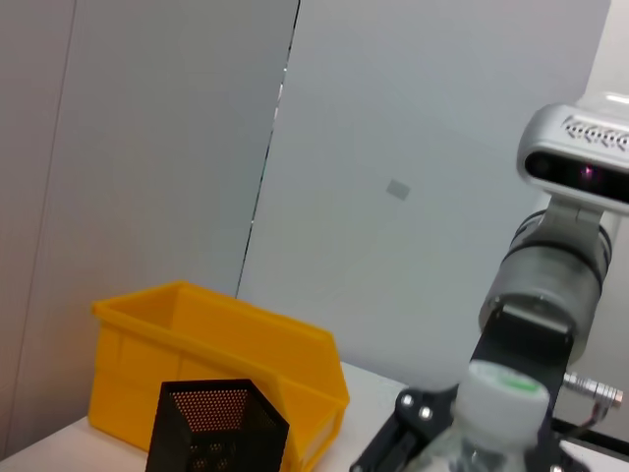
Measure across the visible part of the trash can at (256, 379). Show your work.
True size: about 24.0 cm
Endpoints: (95, 355), (348, 394)
Size in pixels = sqrt((348 - 95)^2 + (394 - 355)^2) = 256 px
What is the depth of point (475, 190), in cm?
81.6
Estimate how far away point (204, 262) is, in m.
0.787
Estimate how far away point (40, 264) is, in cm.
52.0
